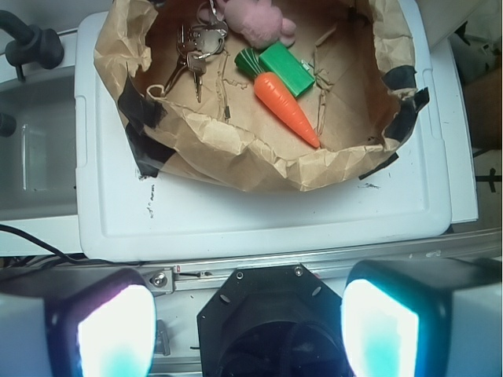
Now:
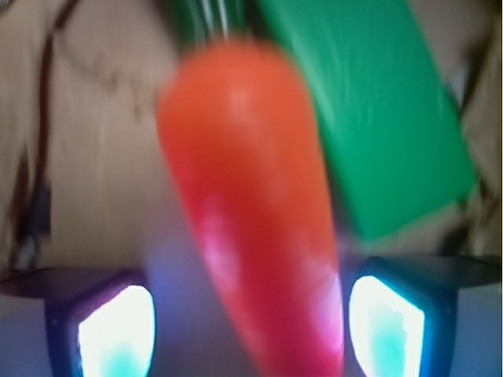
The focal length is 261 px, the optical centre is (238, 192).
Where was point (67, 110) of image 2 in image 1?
[228, 92]
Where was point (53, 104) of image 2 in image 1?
[224, 92]
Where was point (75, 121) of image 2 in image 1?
[230, 94]
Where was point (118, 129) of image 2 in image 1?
[240, 93]
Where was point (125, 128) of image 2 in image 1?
[241, 92]
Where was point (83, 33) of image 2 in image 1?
[227, 75]
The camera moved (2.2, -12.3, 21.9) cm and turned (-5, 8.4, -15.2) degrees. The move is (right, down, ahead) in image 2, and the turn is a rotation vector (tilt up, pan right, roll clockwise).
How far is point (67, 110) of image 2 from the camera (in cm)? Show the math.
In image 1: (228, 92)
Lens distortion: too large to triangulate
Estimated depth ≈ 6.1 cm
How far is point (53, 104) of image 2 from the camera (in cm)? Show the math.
In image 1: (224, 92)
Lens distortion: too large to triangulate
Estimated depth ≈ 6.1 cm
